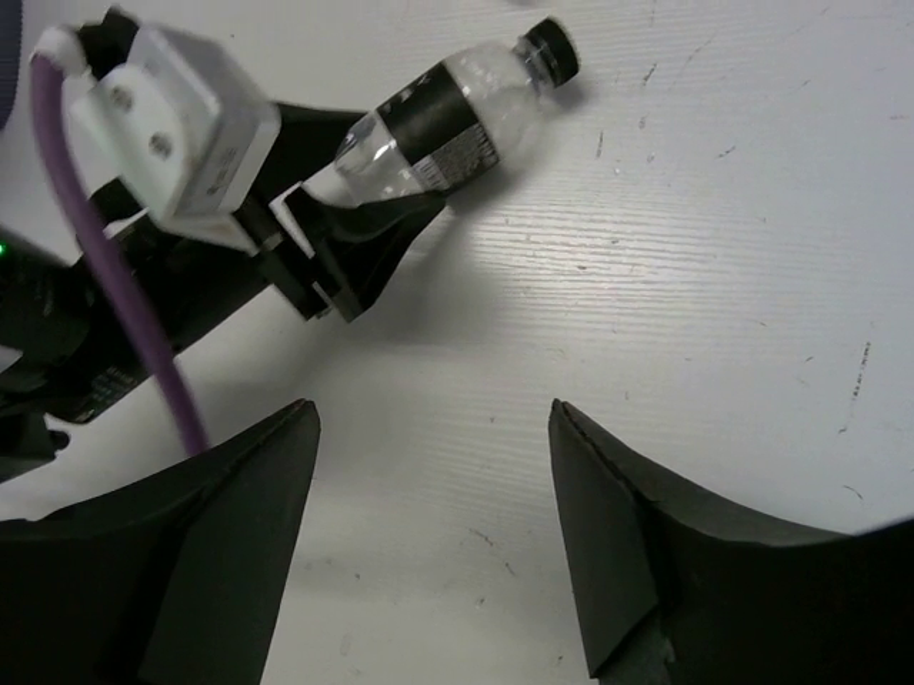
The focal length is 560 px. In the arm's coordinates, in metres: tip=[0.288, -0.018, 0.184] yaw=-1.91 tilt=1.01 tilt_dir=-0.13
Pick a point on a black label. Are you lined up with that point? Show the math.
Black label: pixel (443, 139)
Where the gripper would land if it went straight down: (544, 406)
Error right in the picture ≈ -0.039 m
Error up in the picture ≈ 0.132 m
Picture right, in the arm's axes = (cos(yaw), sin(yaw)) = (cos(-1.91), sin(-1.91)) = (-0.333, -0.943)
Picture up, in the arm's axes = (-sin(yaw), cos(yaw)) = (0.943, -0.333)
Move = error right × picture right + error up × picture up = -0.039 × (-0.333, -0.943) + 0.132 × (0.943, -0.333) = (0.137, -0.007) m
Target = tip + move = (0.288, -0.018) + (0.137, -0.007) = (0.425, -0.025) m
Distance to move = √(0.137² + (-0.007)²) = 0.137 m
Lined up (within 0.02 m)? 0.137 ≥ 0.02, so no
